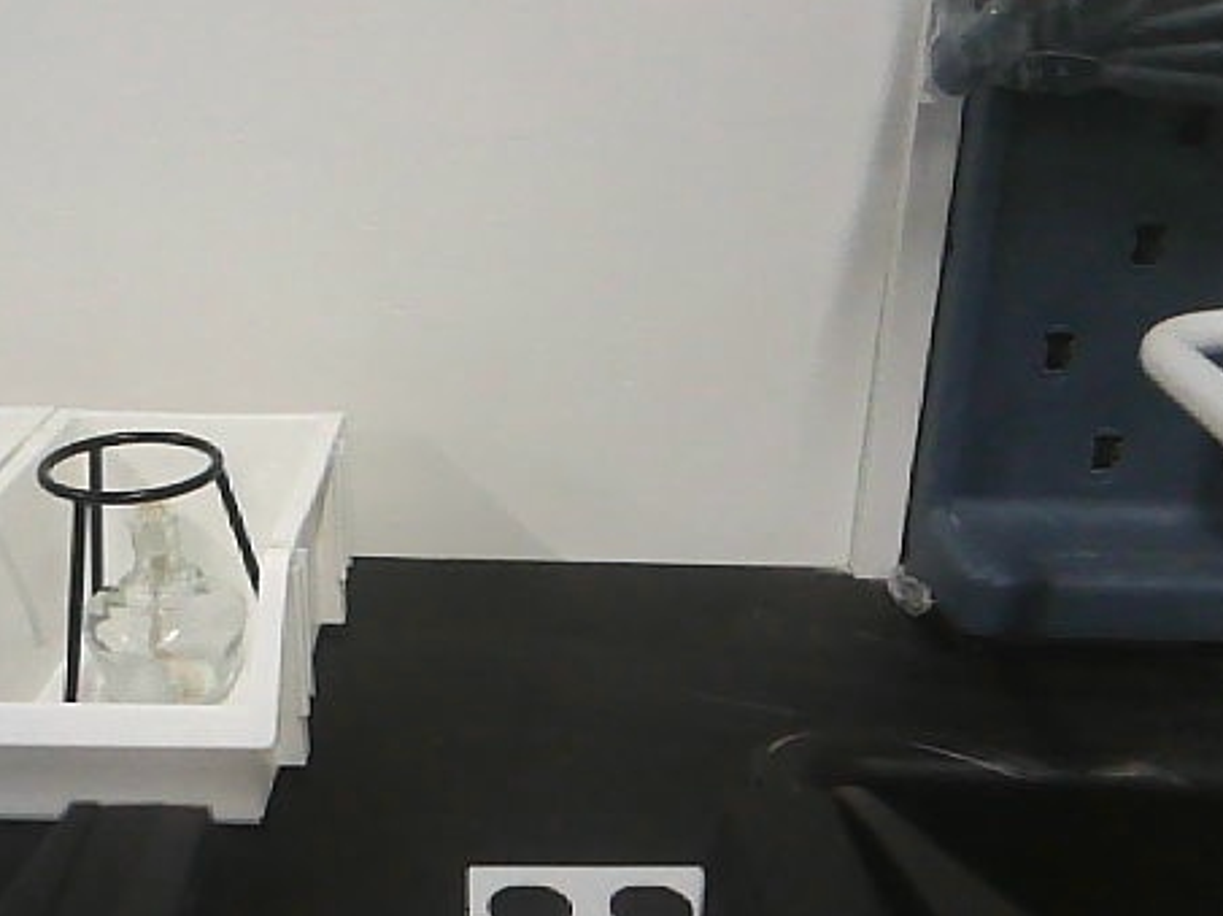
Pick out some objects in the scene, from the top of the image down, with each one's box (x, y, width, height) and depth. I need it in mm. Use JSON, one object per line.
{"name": "black ring stand", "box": [38, 430, 221, 273], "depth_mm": 570}
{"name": "glass flask", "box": [84, 503, 162, 200], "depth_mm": 619}

